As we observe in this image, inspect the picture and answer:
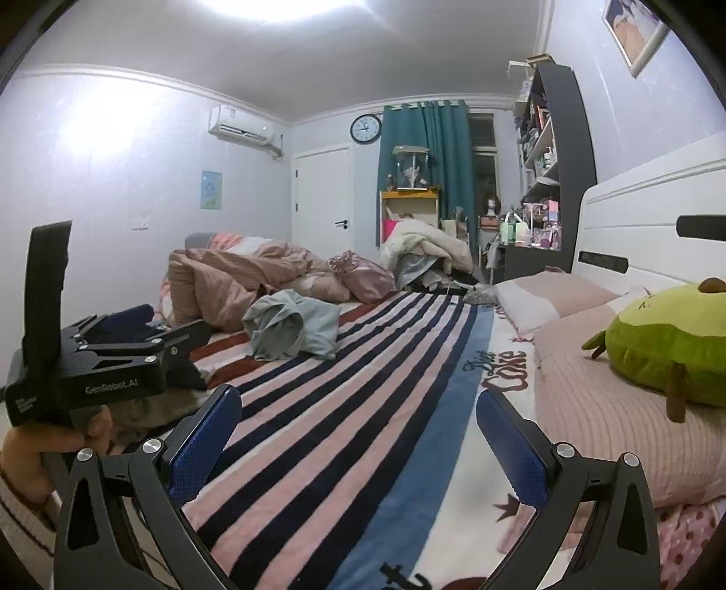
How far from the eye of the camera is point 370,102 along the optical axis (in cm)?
279.7

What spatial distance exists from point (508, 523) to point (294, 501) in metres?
0.246

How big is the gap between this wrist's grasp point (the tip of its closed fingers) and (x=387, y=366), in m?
0.524

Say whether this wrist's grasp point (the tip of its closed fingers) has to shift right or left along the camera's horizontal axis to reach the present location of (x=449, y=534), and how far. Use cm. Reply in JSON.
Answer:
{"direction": "right", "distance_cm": 9.6}

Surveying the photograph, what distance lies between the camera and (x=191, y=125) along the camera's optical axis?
2.012 metres

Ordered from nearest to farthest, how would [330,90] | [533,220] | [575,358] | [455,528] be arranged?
[455,528], [575,358], [533,220], [330,90]

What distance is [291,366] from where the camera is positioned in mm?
630

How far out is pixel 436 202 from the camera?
2.707m

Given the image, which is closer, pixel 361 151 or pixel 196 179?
pixel 196 179

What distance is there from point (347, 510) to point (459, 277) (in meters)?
1.946

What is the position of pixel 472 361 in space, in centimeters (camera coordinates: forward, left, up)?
(63.3, -27.9, -13.0)

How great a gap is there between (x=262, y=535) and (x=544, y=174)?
2.111 metres

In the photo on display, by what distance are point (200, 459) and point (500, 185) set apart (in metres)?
3.270

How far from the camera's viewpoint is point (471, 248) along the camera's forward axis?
107.33 inches

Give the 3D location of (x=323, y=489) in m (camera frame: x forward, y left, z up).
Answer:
(0.283, 0.041, -0.218)

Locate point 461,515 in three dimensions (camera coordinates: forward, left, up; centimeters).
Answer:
(23.3, -11.6, -23.3)

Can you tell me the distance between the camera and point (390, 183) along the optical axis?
288.1 centimetres

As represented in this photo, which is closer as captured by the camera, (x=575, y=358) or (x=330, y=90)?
(x=575, y=358)

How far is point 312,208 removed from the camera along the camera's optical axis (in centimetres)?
354.0

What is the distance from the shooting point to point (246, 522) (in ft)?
0.722

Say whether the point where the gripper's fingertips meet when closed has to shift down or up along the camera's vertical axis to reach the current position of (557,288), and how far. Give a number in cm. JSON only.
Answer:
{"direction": "up", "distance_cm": 10.8}

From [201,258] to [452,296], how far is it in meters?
1.128

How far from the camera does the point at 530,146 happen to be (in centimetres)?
169.3

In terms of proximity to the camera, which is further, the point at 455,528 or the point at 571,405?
the point at 571,405

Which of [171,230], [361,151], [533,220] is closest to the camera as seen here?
[533,220]

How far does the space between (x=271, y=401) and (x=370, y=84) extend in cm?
327.7

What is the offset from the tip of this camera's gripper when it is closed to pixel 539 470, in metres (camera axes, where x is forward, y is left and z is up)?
(-0.067, -0.055, -0.014)
